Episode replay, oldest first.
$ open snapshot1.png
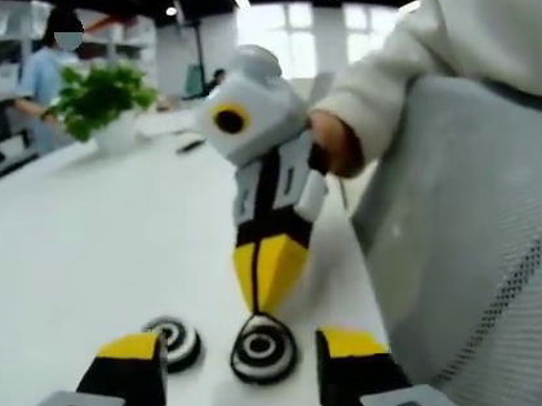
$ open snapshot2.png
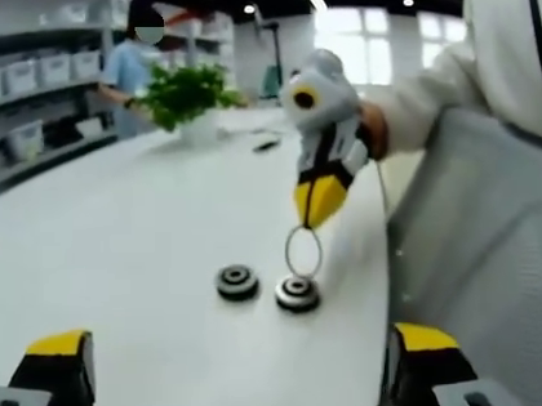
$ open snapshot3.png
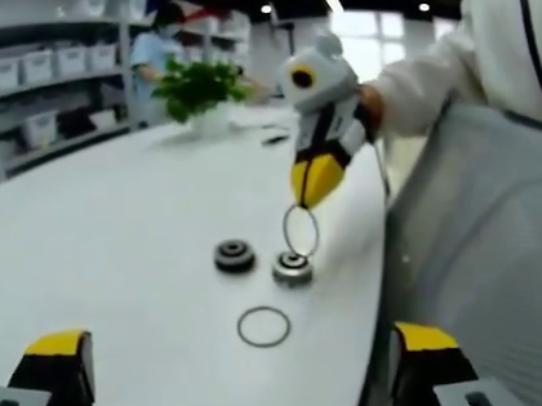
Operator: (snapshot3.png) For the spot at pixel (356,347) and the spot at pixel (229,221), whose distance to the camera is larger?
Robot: The spot at pixel (229,221)
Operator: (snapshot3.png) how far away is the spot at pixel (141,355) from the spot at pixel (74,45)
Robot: Roughly 118.7 inches
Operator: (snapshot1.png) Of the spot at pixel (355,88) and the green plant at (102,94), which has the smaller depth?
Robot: The spot at pixel (355,88)
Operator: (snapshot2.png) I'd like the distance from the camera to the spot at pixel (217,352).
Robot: Roughly 8.0 inches
